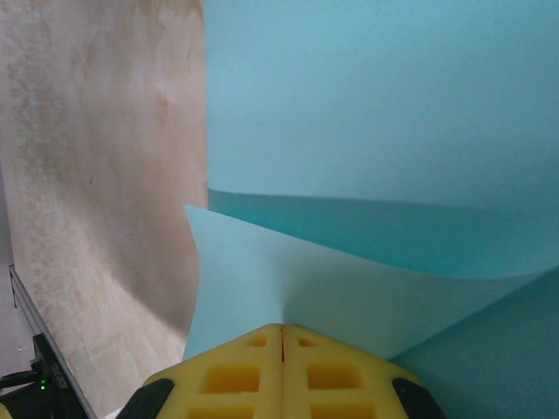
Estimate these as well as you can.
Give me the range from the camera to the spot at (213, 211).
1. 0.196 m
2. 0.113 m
2
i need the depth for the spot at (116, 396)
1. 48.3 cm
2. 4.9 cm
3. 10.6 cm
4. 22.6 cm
4
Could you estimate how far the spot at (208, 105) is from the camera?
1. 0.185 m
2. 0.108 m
2
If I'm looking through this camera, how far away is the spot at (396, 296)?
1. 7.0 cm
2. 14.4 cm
1
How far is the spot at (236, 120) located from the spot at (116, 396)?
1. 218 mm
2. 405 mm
1
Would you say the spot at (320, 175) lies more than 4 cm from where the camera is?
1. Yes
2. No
1
